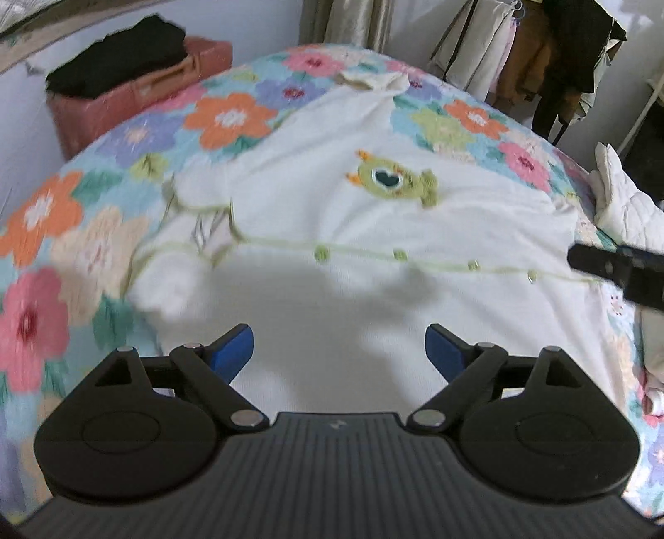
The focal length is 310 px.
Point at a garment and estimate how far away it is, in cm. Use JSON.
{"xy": [150, 45], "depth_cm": 45.2}
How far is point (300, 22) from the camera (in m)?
1.13
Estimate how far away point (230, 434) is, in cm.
5.9
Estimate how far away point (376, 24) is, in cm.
104.3
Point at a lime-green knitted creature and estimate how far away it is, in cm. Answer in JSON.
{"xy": [381, 176], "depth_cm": 45.1}
